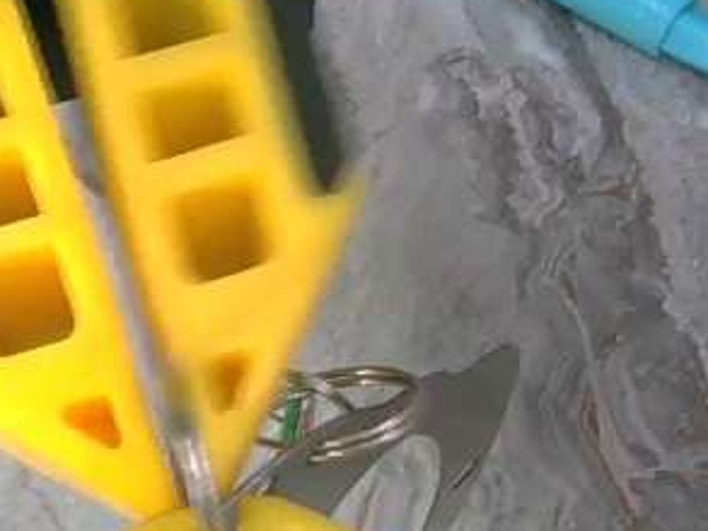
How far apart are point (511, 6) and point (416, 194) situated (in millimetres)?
133

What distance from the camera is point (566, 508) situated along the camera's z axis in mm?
299

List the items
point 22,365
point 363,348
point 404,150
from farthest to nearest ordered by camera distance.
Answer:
1. point 404,150
2. point 363,348
3. point 22,365

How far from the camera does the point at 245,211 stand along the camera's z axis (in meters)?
0.10

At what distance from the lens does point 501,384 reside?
319mm

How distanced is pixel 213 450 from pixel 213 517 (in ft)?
0.04

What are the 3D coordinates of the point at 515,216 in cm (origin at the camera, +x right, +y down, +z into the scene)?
(6.0, -1.9, 36.9)

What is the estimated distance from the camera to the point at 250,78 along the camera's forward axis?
0.330ft

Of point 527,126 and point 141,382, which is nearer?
point 141,382

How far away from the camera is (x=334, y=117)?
0.10 metres

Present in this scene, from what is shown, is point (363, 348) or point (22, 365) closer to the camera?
point (22, 365)

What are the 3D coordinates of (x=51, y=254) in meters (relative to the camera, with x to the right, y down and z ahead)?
(-0.031, -0.001, 0.094)

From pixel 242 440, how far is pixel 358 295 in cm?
24.0

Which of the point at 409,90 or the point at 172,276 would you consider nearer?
the point at 172,276

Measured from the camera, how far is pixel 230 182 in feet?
0.33

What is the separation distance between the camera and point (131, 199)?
0.315 ft

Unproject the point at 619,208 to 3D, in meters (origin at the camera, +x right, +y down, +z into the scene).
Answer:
(0.100, -0.022, 0.377)

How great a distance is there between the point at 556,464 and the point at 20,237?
0.24 m

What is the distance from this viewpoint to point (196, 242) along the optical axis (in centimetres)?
10.4

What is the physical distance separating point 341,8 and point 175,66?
0.36 meters

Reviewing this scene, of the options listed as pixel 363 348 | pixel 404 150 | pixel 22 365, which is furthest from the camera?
pixel 404 150

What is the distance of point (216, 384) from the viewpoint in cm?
10.0
